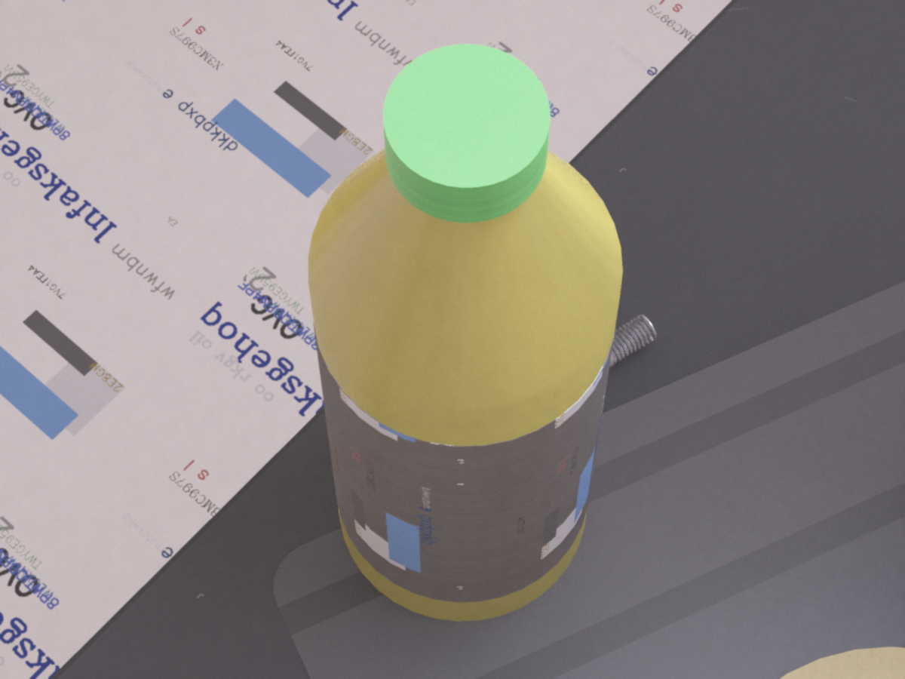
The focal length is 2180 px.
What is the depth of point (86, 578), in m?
1.456
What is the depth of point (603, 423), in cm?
57.4
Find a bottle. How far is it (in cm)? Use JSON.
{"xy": [464, 340], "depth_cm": 42.0}
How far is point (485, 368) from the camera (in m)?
0.424
